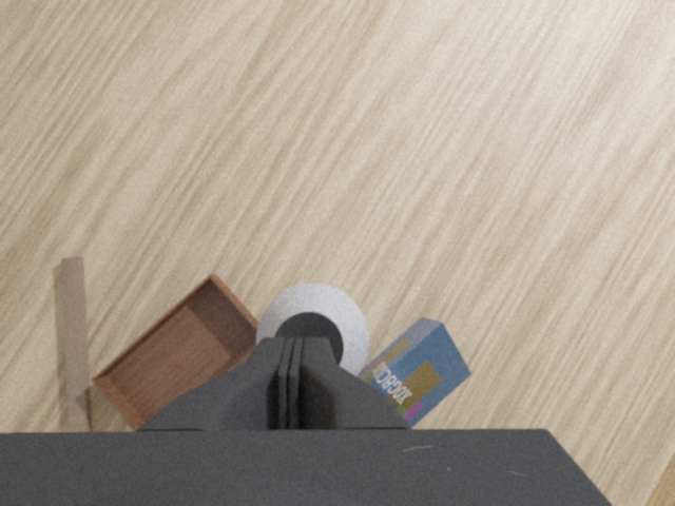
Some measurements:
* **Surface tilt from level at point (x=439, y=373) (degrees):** 55
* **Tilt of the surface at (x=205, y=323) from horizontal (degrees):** 0
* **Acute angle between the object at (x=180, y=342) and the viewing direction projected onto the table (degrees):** 49
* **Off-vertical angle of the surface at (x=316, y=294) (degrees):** 31
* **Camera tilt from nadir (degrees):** 5
